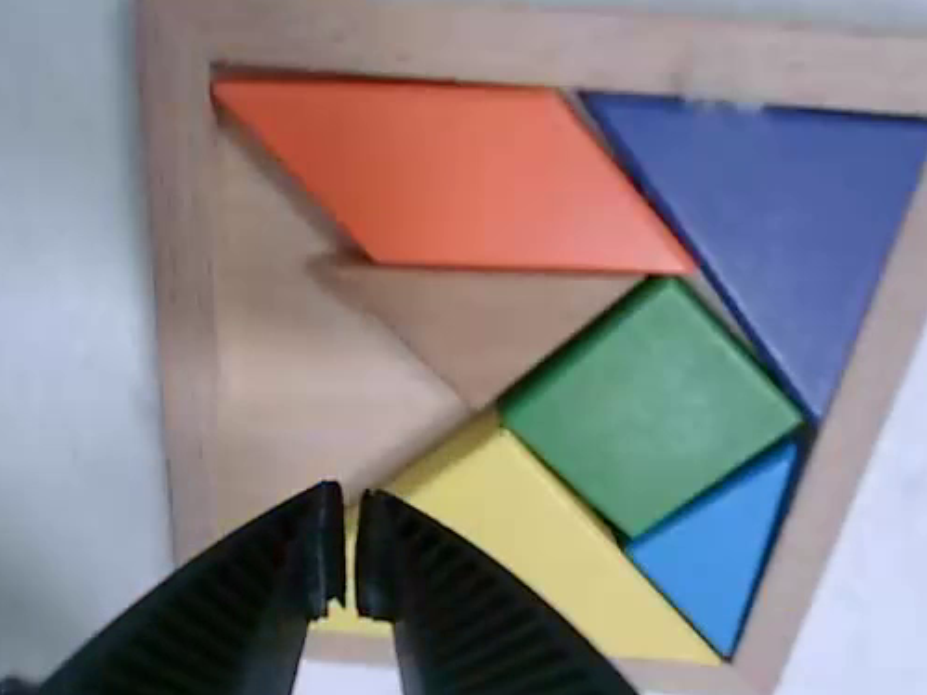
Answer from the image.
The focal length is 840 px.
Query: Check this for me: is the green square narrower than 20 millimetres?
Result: no
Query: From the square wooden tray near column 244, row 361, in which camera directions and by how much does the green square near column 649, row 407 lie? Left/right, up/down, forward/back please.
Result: right 81 millimetres, down 10 millimetres, back 12 millimetres
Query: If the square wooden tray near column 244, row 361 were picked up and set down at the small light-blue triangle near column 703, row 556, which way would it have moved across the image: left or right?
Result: right
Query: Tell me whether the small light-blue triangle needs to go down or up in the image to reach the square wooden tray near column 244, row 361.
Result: up
